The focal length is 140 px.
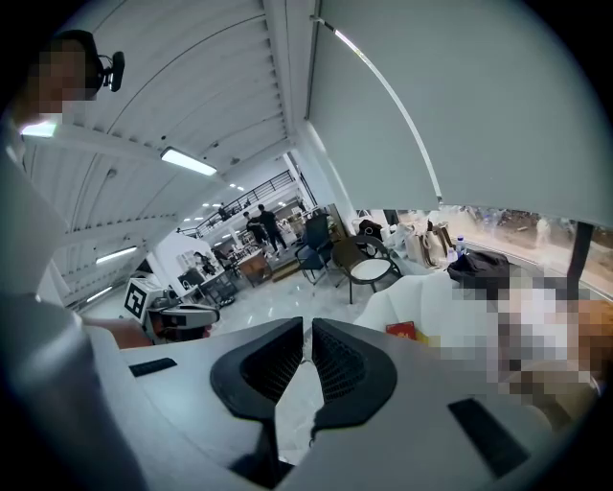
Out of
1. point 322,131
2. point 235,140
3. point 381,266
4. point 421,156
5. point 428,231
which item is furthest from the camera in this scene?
point 235,140

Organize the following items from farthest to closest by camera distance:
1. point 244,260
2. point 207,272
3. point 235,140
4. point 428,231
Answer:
1. point 207,272
2. point 244,260
3. point 235,140
4. point 428,231

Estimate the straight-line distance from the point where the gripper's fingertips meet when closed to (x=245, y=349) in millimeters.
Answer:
51

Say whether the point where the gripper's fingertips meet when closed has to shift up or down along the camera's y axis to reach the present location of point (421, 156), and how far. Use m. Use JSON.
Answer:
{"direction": "up", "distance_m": 0.620}

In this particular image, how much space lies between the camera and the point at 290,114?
6.167ft

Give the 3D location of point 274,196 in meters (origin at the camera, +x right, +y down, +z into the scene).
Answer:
(-1.025, -1.478, 4.095)

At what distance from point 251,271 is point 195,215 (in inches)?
101.37

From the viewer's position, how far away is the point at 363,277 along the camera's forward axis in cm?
118.7

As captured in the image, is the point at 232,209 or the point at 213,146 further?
the point at 232,209

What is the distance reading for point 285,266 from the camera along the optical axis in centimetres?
343.4

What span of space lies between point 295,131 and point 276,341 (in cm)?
337.8

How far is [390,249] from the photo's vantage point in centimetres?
125.3

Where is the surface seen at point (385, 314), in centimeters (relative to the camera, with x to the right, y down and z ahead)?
(50.2, 44.6, 84.1)

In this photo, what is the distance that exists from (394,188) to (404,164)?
0.294 m

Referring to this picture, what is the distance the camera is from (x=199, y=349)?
0.054 meters

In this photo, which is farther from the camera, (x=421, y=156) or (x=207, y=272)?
(x=207, y=272)

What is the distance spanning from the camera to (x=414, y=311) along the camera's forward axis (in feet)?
2.365

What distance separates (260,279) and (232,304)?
896 millimetres

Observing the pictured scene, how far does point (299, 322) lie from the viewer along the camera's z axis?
0.102m

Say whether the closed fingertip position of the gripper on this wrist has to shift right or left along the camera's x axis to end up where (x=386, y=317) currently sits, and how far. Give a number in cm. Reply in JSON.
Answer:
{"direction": "right", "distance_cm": 51.0}

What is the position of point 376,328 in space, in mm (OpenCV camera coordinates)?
(439, 533, 818)

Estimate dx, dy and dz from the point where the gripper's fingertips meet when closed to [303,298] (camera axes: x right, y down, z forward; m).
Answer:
(-0.081, 0.722, 1.959)

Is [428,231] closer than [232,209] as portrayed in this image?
Yes

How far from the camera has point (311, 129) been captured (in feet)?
7.018

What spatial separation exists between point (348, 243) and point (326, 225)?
576 mm

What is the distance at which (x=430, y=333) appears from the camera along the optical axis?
1.984 ft

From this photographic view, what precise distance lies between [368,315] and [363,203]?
5.073 feet
